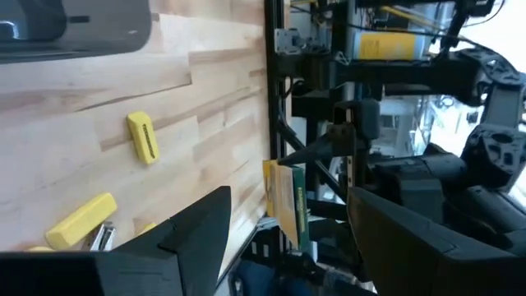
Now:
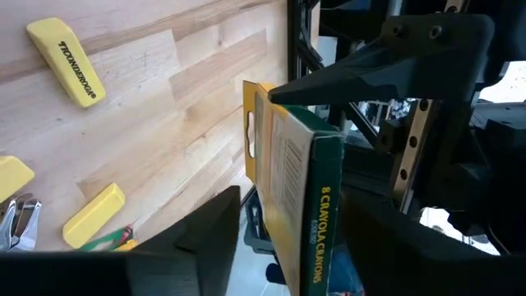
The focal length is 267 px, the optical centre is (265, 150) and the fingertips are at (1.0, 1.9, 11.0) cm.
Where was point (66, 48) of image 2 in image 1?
[145, 127]
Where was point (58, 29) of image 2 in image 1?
[143, 117]
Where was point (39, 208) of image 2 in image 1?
[113, 232]
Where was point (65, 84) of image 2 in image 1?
[140, 149]
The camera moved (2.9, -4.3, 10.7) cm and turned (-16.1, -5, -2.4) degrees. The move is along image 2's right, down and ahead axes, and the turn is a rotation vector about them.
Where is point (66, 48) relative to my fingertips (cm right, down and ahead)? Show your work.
In image 1: (145, 127)
Lens distortion: small
Corrected for the turn = (145, 127) rotated by (16.1, 5, 2.4) degrees = (168, 45)
Parallax in x = 168 - 66 = 102 px
Pixels from centre = 168 - 265 = -97 px
Depth = (focal length × move right - pixels from centre × move ahead) / parallax = (267 × 2.9 - (-97) × 10.7) / 102 = (774.3 - (-1037.9)) / 102 = 1812.2 / 102 = 17.8 cm
Right of the camera ≈ -13.5 cm
Down from the camera ≈ -6.9 cm
Offset = (right, down, depth) - fingertips = (-13.5, -6.9, 17.8) - (1.0, 1.9, 11.0) = (-14.5, -8.8, 6.8) cm
Is that point where the fingertips would close? no
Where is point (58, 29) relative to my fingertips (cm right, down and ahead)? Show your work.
In image 1: (143, 117)
Lens distortion: small
Corrected for the turn = (143, 117) rotated by (16.1, 5, 2.4) degrees = (165, 34)
Parallax in x = 165 - 58 = 107 px
Pixels from centre = 165 - 265 = -100 px
Depth = (focal length × move right - pixels from centre × move ahead) / parallax = (267 × 2.9 - (-100) × 10.7) / 107 = (774.3 - (-1070)) / 107 = 1844.3 / 107 = 17.2 cm
Right of the camera ≈ -13.5 cm
Down from the camera ≈ -7.9 cm
Offset = (right, down, depth) - fingertips = (-13.5, -7.9, 17.2) - (1.0, 1.9, 11.0) = (-14.5, -9.8, 6.2) cm
Is that point where the fingertips would close? no
